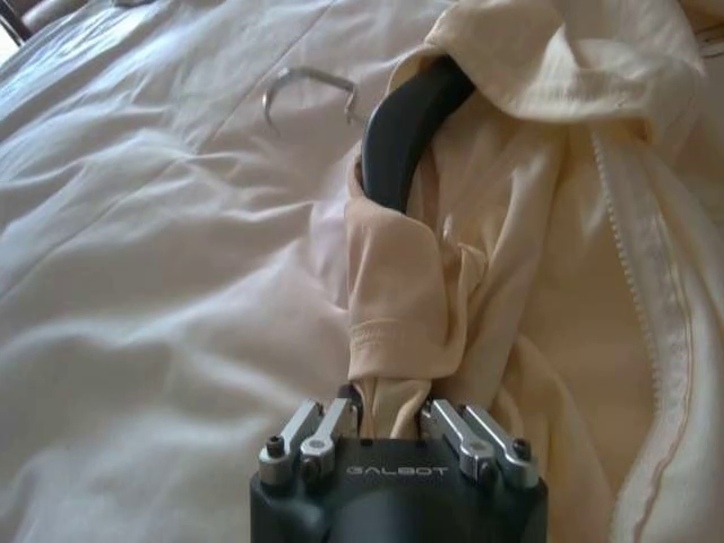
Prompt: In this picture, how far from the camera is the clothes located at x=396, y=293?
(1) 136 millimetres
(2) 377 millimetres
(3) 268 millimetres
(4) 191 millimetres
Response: 4

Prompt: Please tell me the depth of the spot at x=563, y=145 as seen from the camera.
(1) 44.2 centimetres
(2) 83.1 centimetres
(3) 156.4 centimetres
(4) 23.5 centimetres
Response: 4

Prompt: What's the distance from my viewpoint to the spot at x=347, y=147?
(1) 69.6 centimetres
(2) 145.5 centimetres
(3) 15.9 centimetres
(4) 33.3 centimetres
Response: 4

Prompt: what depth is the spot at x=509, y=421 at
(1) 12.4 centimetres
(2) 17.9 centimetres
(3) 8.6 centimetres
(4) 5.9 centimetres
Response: 2

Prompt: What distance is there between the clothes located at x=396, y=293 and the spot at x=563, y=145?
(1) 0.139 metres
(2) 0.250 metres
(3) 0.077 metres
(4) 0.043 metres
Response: 1

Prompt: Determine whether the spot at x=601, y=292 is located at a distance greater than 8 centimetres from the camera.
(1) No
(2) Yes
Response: 2

